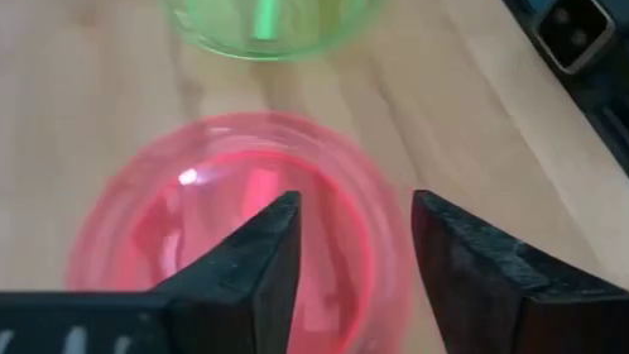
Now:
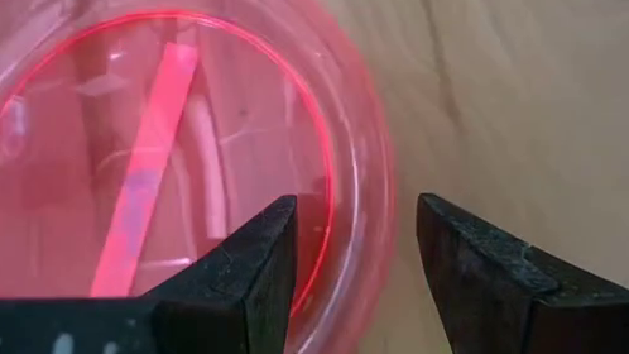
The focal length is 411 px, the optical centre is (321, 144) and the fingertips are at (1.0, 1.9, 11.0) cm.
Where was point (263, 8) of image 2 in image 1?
[314, 149]
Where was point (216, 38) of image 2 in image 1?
[286, 168]
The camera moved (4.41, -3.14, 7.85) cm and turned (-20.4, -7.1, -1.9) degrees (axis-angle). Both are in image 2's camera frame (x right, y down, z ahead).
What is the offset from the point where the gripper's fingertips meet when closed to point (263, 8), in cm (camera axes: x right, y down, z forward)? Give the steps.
In image 1: (314, 149)
Lens distortion: small
Corrected for the turn = (314, 149) rotated by (20.4, 7.1, 1.9) degrees = (369, -3)
Parallax in x = 369 - 263 = 106 px
Pixels from centre = 369 - 321 = 48 px
Depth = (focal length · move right - pixels from centre · move ahead) / parallax = (411 · 4.41 - 48 · 7.85) / 106 = (1812.51 - 376.8) / 106 = 1435.71 / 106 = 13.5 cm
Right of the camera = (x - centre x) · depth / focal length = (263 - 321) · 13.5 / 411 = -1.9 cm
Down from the camera = (y - centre y) · depth / focal length = (8 - 144) · 13.5 / 411 = -4.5 cm
Offset = (right, down, depth) - fingertips = (-1.9, -4.5, 13.5) - (1.0, 1.9, 11.0) = (-2.9, -6.4, 2.5) cm
Between the fingers? no
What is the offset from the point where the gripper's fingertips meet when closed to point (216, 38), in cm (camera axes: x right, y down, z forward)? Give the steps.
In image 1: (286, 168)
Lens distortion: small
Corrected for the turn = (286, 168) rotated by (20.4, 7.1, 1.9) degrees = (339, 17)
Parallax in x = 339 - 216 = 123 px
Pixels from centre = 339 - 321 = 18 px
Depth = (focal length · move right - pixels from centre · move ahead) / parallax = (411 · 4.41 - 18 · 7.85) / 123 = (1812.51 - 141.3) / 123 = 1671.21 / 123 = 13.6 cm
Right of the camera = (x - centre x) · depth / focal length = (216 - 321) · 13.6 / 411 = -3.5 cm
Down from the camera = (y - centre y) · depth / focal length = (38 - 144) · 13.6 / 411 = -3.5 cm
Offset = (right, down, depth) - fingertips = (-3.5, -3.5, 13.6) - (1.0, 1.9, 11.0) = (-4.5, -5.4, 2.6) cm
Between the fingers? no
